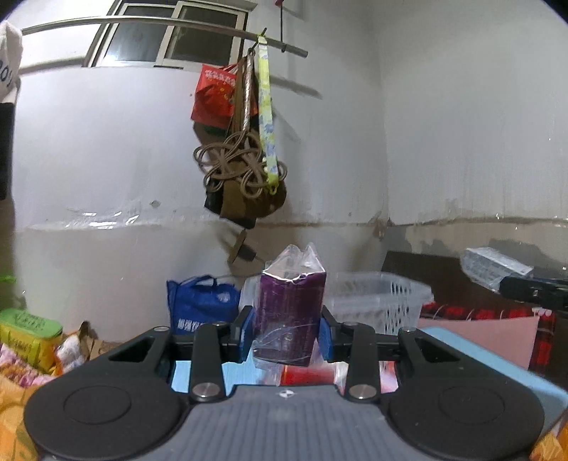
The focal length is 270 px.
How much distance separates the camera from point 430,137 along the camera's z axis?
3.679 ft

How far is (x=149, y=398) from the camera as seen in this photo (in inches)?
2.05

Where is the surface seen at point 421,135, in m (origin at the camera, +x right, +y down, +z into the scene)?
(0.734, -0.615, 1.166)

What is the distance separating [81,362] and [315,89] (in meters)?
1.594

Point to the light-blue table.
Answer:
(496, 365)

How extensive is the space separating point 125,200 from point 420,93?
1529 millimetres

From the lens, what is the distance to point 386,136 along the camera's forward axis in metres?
1.390

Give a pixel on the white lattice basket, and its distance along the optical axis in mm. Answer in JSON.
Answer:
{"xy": [379, 301], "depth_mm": 326}

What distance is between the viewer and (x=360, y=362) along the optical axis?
74 mm

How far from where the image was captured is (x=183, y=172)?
92.1 cm

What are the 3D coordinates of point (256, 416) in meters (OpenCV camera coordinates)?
(-0.006, 0.037, 0.052)

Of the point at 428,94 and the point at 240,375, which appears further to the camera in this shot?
the point at 428,94

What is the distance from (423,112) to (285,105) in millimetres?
745

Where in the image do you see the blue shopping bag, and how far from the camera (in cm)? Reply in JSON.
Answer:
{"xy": [198, 305], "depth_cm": 85.0}

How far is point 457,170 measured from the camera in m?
1.009

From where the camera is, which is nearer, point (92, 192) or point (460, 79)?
point (92, 192)

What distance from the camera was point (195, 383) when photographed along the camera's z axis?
0.208ft

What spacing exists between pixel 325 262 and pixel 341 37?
140.0cm

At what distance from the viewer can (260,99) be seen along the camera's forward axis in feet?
2.497

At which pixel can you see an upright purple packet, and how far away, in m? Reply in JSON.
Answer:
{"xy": [289, 316], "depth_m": 0.128}
